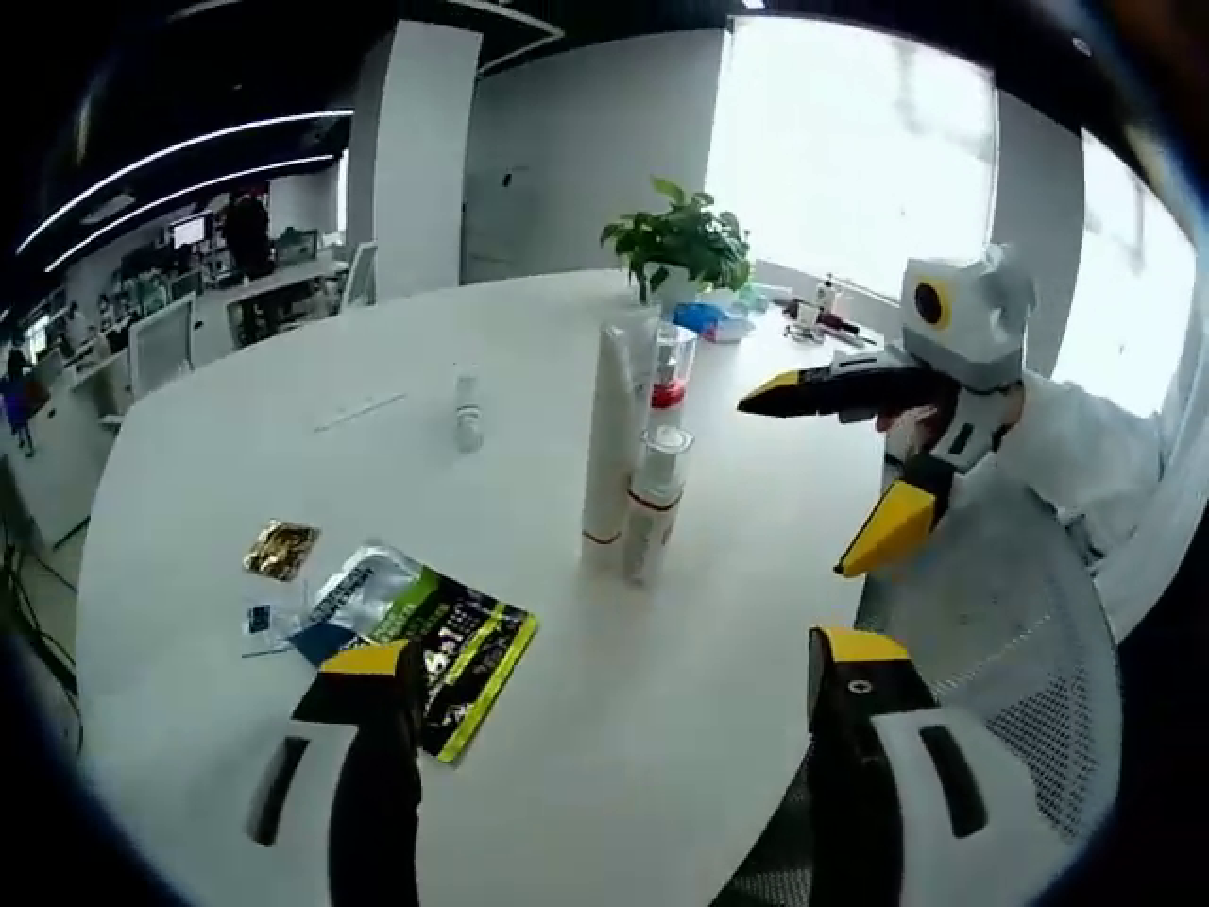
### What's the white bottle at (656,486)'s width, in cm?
Approximately 3.0 centimeters.

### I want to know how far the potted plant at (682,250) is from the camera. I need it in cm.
Approximately 87.8 centimeters.

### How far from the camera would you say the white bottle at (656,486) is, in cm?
Approximately 23.4 centimeters.

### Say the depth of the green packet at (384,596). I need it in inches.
Approximately 9.5 inches.

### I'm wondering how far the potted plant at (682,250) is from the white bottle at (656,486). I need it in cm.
Approximately 83.7 centimeters.

